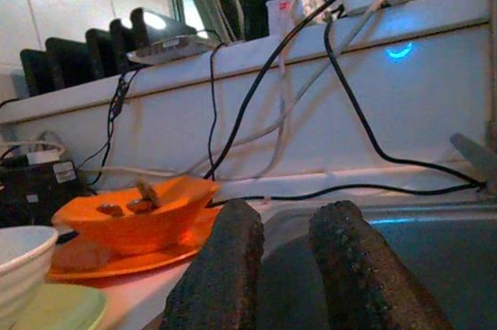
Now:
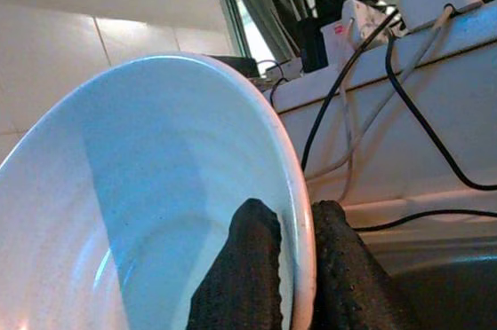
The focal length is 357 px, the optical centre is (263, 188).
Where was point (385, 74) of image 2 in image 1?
[318, 53]
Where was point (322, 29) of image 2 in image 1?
[267, 3]
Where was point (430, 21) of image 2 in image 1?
[364, 7]
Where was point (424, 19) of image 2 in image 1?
[360, 3]
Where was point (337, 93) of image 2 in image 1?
[276, 64]
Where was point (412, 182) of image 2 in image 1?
[334, 157]
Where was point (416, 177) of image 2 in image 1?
[338, 153]
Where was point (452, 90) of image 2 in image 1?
[376, 75]
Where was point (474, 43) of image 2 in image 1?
[399, 34]
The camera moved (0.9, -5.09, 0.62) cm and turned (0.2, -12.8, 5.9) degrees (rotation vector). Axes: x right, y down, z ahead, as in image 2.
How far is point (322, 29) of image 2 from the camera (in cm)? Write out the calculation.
Same point in image 1: (267, 3)
Lens distortion: small
Corrected for the turn = (267, 3) rotated by (-0.2, 12.8, -5.9) degrees = (328, -3)
Shift in y = -3 - 29 = -32 px
Pixels from centre = -3 - 188 = -191 px
Depth = (focal length × move down - pixels from centre × move ahead) / shift = (357 × (-5.09) - (-191) × 0.62) / (-32) = (-1817.13 - (-118.42)) / (-32) = -1698.71 / (-32) = 53.1 cm
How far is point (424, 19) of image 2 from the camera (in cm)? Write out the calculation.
Same point in image 1: (360, 3)
Lens distortion: small
Corrected for the turn = (360, 3) rotated by (-0.2, 12.8, -5.9) degrees = (430, -25)
Shift in y = -25 - 19 = -44 px
Pixels from centre = -25 - 188 = -213 px
Depth = (focal length × move down - pixels from centre × move ahead) / shift = (357 × (-5.09) - (-213) × 0.62) / (-44) = (-1817.13 - (-132.06)) / (-44) = -1685.07 / (-44) = 38.3 cm
